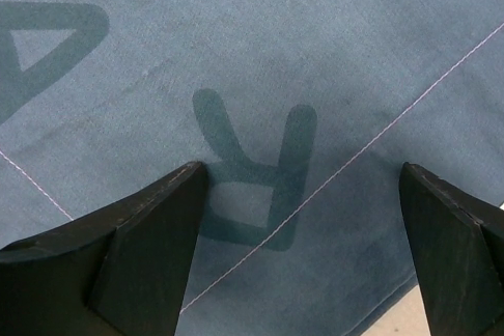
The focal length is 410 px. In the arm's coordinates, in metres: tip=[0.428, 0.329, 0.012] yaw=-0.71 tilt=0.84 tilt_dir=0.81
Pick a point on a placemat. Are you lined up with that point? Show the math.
Placemat: at (284, 22)
Spot straight below the gripper: (300, 169)
Error right in the image ≈ -0.004 m
Error up in the image ≈ 0.054 m
Image right, in the arm's axes = (cos(yaw), sin(yaw)) = (cos(-0.71), sin(-0.71)) = (0.758, -0.652)
Image up, in the arm's axes = (-sin(yaw), cos(yaw)) = (0.652, 0.758)
Move = error right × image right + error up × image up = -0.004 × (0.758, -0.652) + 0.054 × (0.652, 0.758) = (0.032, 0.044) m
New position = tip + move = (0.428, 0.329) + (0.032, 0.044) = (0.460, 0.373) m
Length of the move = √(0.032² + 0.044²) = 0.054 m
Lined up (within 0.02 m)? 0.054 ≥ 0.02, so no
